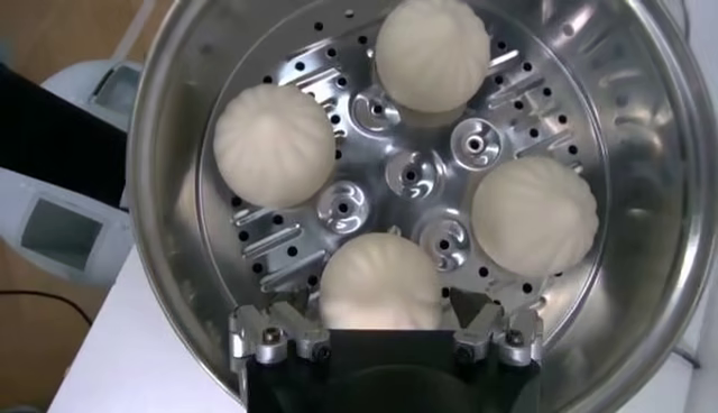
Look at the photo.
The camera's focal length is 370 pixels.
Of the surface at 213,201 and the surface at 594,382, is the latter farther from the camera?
No
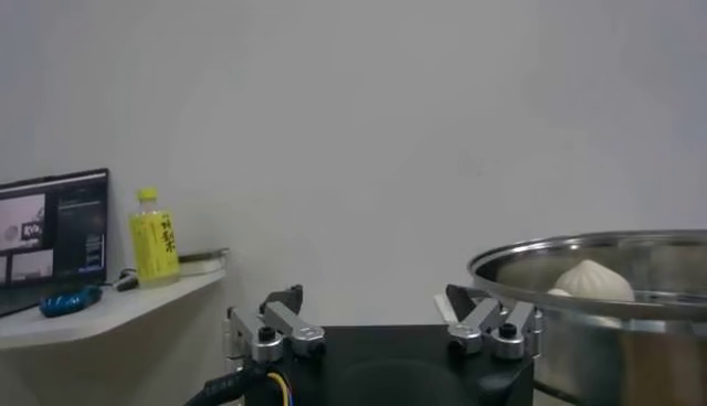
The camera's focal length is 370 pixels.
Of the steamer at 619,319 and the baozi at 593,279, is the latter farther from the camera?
Yes
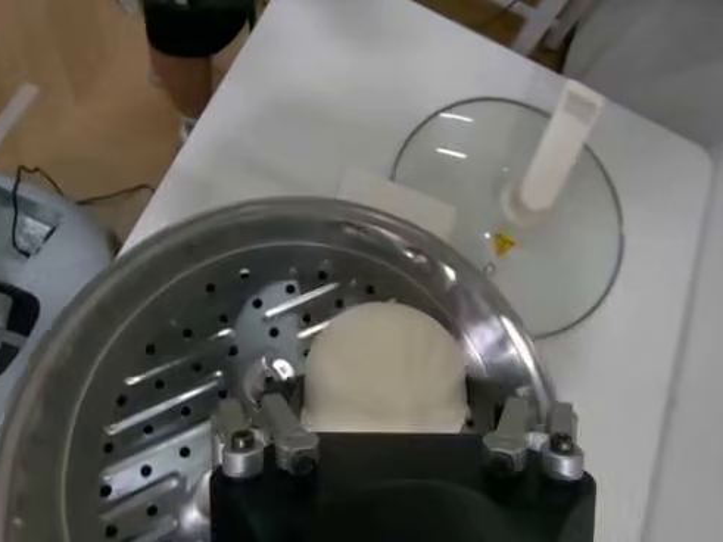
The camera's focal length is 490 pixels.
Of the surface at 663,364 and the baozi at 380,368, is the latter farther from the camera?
No
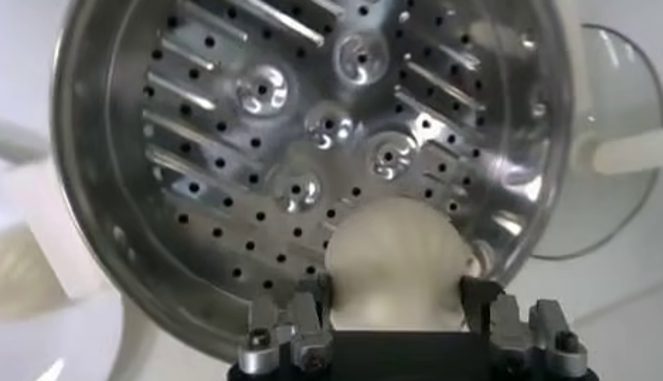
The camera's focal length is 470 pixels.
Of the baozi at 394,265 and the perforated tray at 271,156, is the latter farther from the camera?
Yes
